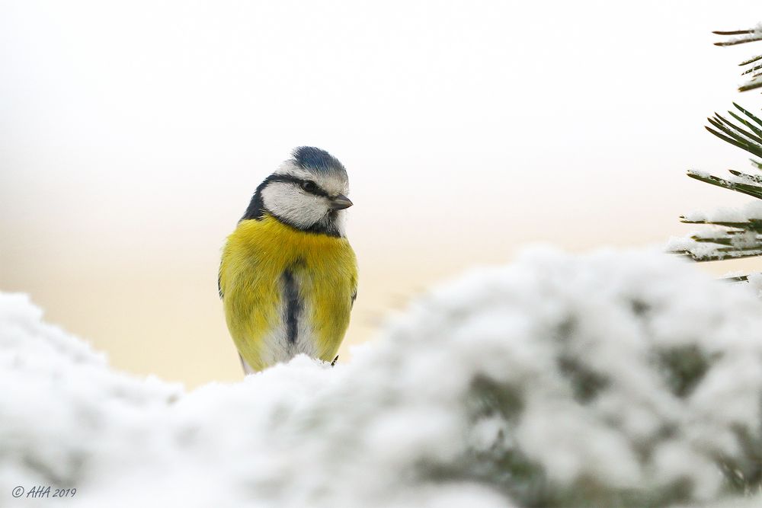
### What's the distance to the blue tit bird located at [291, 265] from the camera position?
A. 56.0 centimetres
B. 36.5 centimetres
B. 36.5 centimetres

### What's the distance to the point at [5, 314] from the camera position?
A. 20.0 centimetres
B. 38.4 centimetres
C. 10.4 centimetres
A. 20.0 centimetres

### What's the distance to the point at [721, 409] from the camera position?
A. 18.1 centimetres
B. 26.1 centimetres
A. 18.1 centimetres

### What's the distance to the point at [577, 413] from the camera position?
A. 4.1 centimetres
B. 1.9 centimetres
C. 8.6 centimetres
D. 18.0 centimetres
D. 18.0 centimetres

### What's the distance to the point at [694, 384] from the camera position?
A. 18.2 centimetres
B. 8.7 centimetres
A. 18.2 centimetres

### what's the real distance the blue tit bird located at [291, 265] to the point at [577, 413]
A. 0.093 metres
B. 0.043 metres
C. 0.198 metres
C. 0.198 metres

